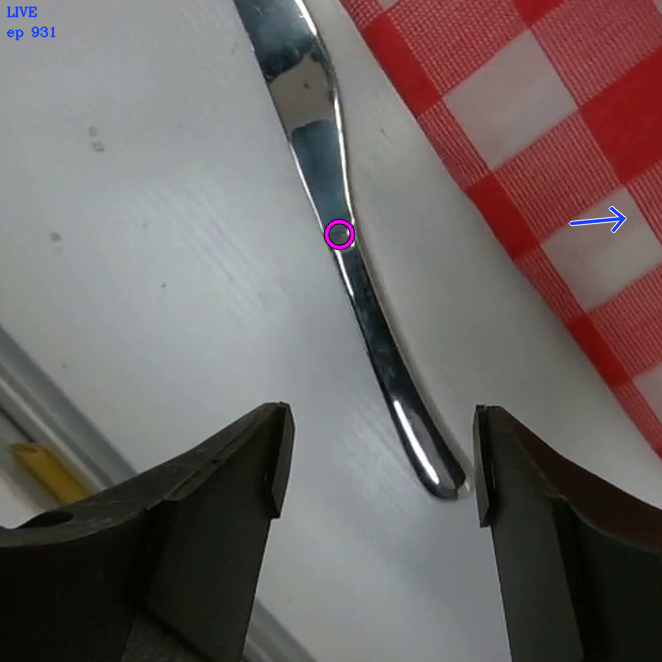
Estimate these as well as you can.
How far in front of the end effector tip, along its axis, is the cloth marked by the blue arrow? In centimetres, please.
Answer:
6.7cm
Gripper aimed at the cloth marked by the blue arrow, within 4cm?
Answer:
no
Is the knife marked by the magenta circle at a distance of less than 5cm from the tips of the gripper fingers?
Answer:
no
